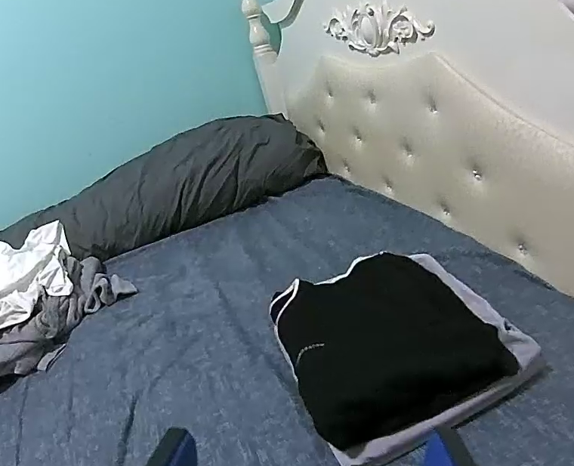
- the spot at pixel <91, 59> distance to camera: 53.4 in
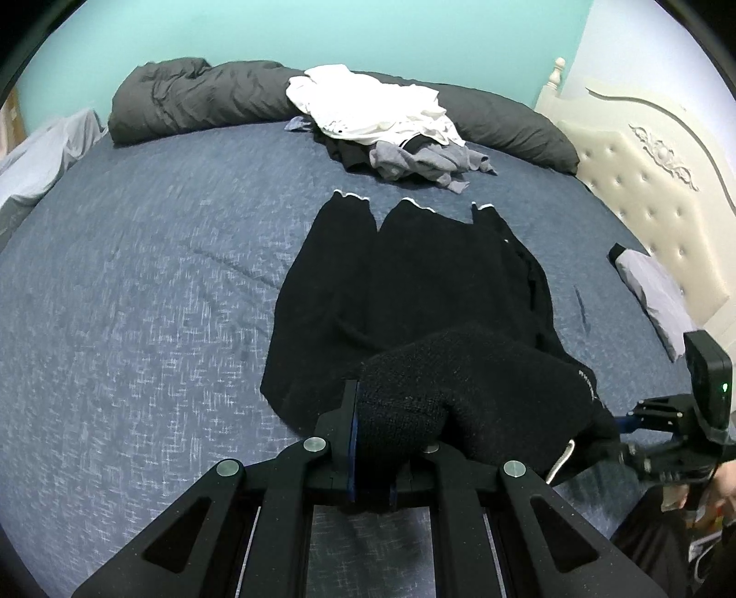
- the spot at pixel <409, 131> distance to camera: 19.8 in
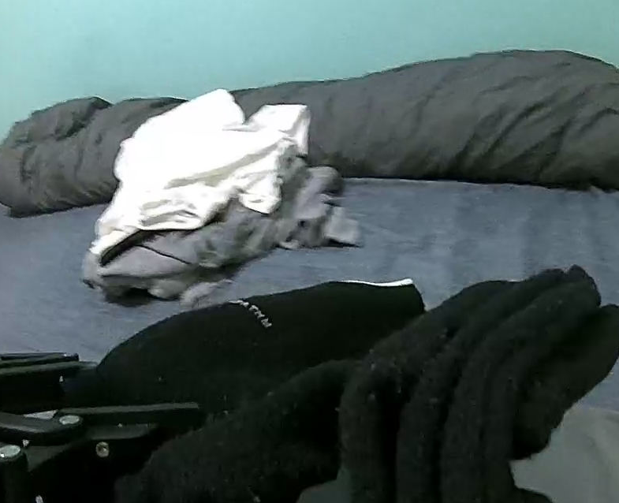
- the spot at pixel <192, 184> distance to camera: 32.7 in
